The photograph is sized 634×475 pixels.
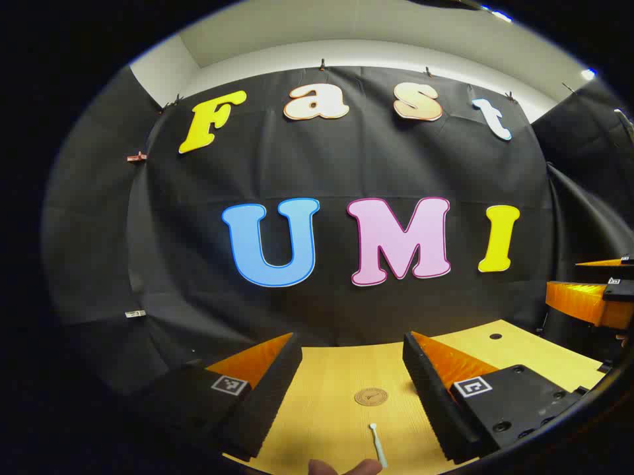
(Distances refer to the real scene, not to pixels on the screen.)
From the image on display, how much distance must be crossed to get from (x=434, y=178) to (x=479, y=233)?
0.949 ft

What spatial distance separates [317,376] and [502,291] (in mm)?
827

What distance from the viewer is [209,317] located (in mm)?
713

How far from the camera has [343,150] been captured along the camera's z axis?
0.65m

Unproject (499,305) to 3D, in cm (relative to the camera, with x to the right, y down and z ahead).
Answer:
(76.7, 34.0, 60.8)

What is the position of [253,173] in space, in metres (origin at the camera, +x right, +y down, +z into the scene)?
(-0.226, -0.251, 0.685)

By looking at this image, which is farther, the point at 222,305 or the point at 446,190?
the point at 222,305

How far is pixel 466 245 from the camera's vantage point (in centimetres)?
61.9

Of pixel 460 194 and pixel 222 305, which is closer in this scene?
pixel 460 194

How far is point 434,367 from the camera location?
79 mm

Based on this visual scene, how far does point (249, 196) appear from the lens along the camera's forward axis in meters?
0.69

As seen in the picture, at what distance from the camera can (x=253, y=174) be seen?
2.248ft

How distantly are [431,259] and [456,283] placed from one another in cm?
15.8

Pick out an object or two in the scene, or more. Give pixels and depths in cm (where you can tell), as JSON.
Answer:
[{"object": "round coaster", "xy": [370, 396], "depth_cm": 40.7}, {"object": "table", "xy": [329, 395], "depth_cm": 44.0}, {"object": "toothbrush", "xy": [378, 446]}]

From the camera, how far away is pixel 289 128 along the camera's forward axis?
665 mm

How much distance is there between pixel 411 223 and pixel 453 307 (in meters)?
0.42

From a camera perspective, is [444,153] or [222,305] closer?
[444,153]

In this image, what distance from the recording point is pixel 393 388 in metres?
0.43
